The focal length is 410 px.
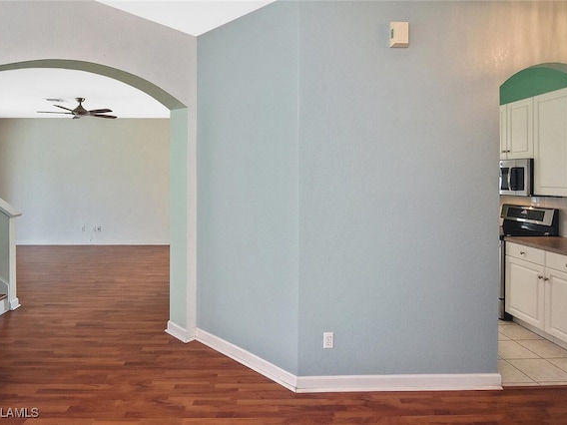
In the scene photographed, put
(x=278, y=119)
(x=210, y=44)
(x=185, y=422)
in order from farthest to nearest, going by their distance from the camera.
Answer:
1. (x=210, y=44)
2. (x=278, y=119)
3. (x=185, y=422)

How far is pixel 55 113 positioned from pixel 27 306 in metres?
4.30

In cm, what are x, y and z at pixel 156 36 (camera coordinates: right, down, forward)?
(-101, -139, 327)

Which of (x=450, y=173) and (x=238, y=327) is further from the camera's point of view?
(x=238, y=327)

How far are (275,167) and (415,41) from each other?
48.5 inches

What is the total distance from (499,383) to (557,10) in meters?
2.53

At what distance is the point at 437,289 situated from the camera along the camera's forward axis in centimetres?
271

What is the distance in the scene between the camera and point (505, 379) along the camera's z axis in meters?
2.86

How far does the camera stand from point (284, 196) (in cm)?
278

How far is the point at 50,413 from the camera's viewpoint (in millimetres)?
2468

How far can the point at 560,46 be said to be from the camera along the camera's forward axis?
2.72 m

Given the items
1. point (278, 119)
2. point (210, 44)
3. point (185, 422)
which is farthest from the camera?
point (210, 44)

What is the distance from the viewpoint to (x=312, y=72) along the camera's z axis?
265 centimetres

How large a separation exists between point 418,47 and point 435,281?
5.06 feet

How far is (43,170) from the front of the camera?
878cm

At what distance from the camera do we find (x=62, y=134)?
8734 mm

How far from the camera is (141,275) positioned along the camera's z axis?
608 centimetres

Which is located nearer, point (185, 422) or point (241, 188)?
point (185, 422)

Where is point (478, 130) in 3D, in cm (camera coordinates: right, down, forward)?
(129, -54, 269)

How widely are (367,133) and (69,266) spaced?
19.0 feet

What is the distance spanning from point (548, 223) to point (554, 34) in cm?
182

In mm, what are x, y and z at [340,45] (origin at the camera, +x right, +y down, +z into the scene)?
(372, -1083, 2659)

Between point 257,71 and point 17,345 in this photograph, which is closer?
point 257,71
